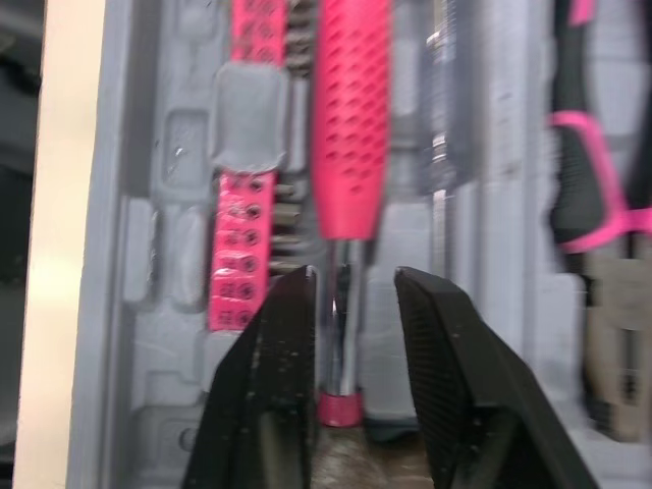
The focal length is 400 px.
Q1. Estimate the camera's range to the pink handle at <350, 113>. Reply in plain English.
A1. Somewhere near 0.112 meters.

Q2. How much distance separates the camera from the point at <49, 152>? Reply in plain English.
A2. Around 0.132 meters.

Q3. Quick one: depth of the point at <602, 289>? Reply in plain English.
A3. Depth: 0.120 meters.

Q4. depth from camera for the point at <146, 86>
Reply in plain English.
A4. That's 0.123 meters.

Q5. How far does the pink handle at <350, 113> sit from the point at <602, 289>? Reply in plain English.
A5. I'd say 0.093 meters.

